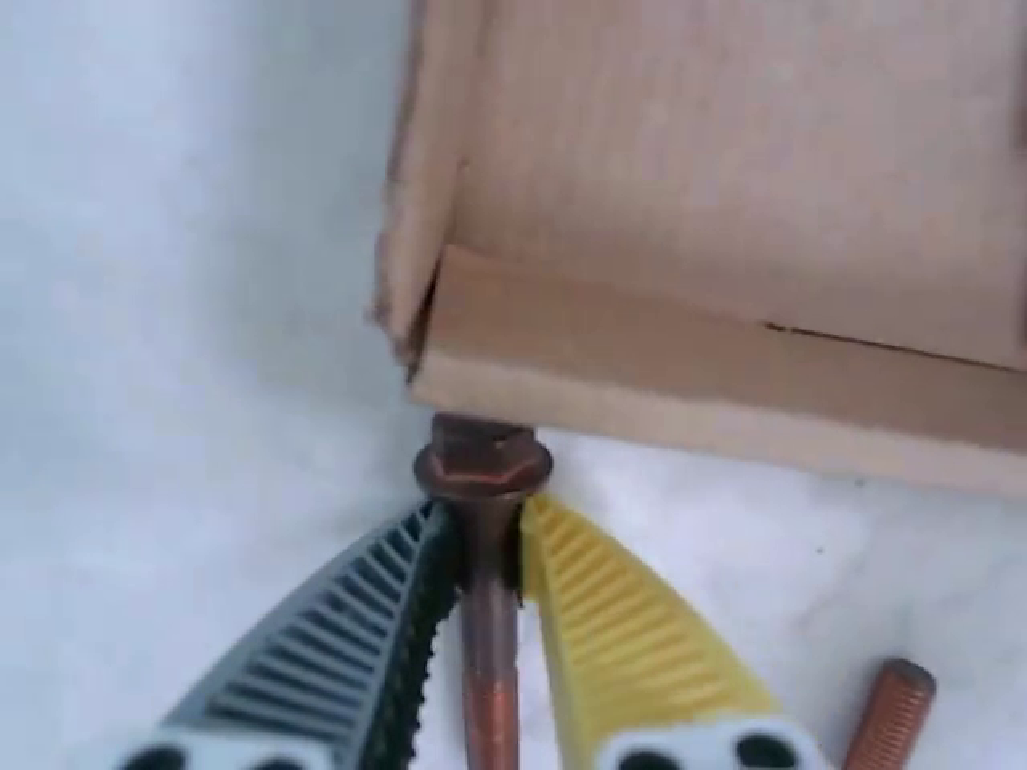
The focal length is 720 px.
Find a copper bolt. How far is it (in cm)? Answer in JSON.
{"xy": [896, 709], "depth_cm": 12.9}
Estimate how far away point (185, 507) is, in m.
0.121
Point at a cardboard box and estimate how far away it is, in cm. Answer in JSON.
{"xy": [726, 225], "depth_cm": 10.9}
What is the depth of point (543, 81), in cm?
10.3
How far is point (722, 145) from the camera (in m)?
0.106
